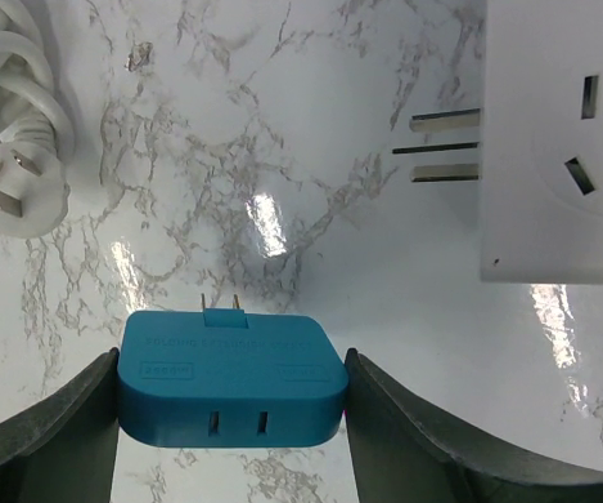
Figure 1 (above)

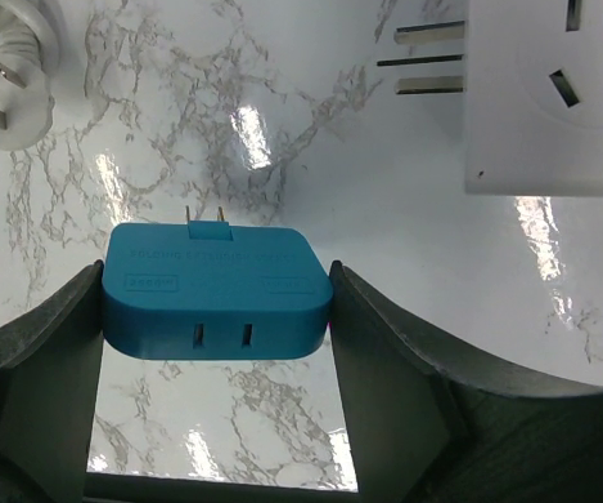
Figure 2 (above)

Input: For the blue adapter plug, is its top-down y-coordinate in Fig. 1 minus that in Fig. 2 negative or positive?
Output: Positive.
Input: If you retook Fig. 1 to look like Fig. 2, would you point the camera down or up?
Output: Down.
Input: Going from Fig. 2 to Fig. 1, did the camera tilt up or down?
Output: Up.
